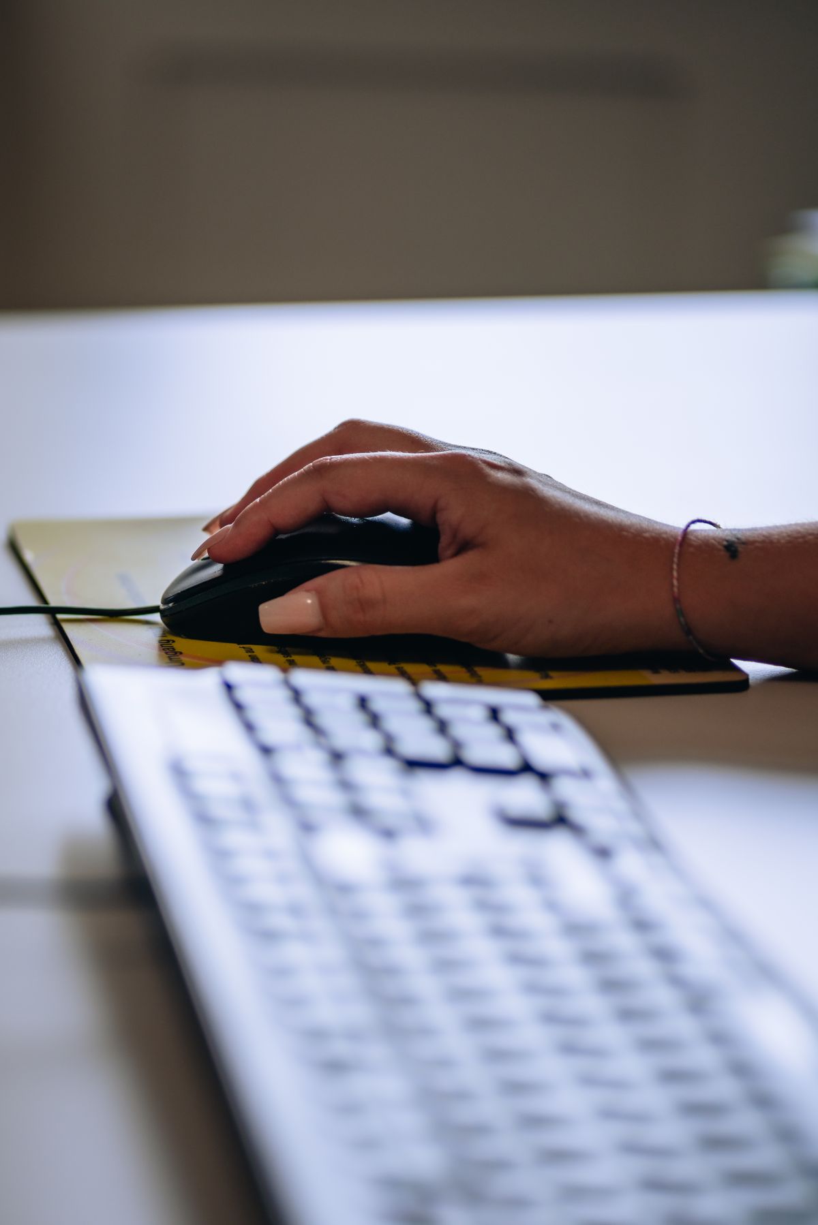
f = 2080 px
As far as I can tell, the woven bracelet near (676, 589) is 29.1 inches from the camera.
Between the computer mouse near (282, 571) and the surface at (517, 1040), the lens is nearest to the surface at (517, 1040).
The surface at (166, 850) has a depth from the camera of 21.0 inches.
As far as I can tell, the surface at (171, 1048) is 20.4 inches from the camera.
From the viewpoint of this photo, the surface at (379, 1010) is 19.1 inches away.
